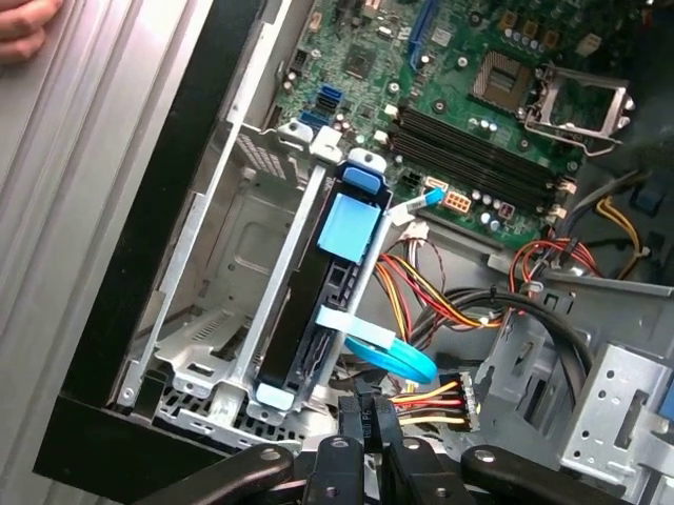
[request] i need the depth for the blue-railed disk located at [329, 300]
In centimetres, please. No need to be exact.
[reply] 19cm from the camera.
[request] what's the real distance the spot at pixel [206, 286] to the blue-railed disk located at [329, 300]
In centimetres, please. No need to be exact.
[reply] About 18cm apart.
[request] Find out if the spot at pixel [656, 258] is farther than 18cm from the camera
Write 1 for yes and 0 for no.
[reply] 1
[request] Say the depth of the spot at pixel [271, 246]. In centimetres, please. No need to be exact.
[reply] About 34cm.
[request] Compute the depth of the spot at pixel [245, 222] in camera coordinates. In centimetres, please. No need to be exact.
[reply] That's 34cm.
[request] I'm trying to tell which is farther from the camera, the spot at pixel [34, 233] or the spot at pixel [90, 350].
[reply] The spot at pixel [34, 233] is farther.
